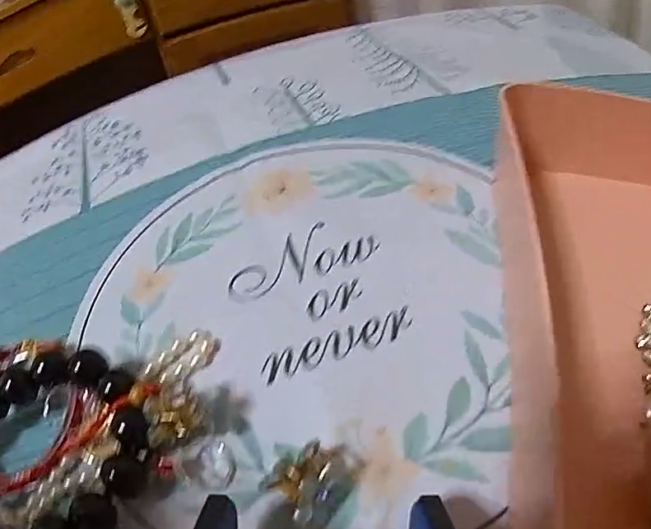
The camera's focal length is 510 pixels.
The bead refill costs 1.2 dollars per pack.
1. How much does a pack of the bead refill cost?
A pack of the bead refill costs 1.2 dollars.
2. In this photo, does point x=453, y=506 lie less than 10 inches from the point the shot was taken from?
yes
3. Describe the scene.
A table covering printed with leafy wreath designs and trees has the words "Now or never" written on it. A tangle of beaded jewelry with black, pearly and red parts lies on the left, and a peach-pink open box or tray is on the right. Wooden furniture with drawers can be seen in the background.
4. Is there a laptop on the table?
No, there is no laptop in view.
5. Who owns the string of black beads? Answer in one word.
Unknown
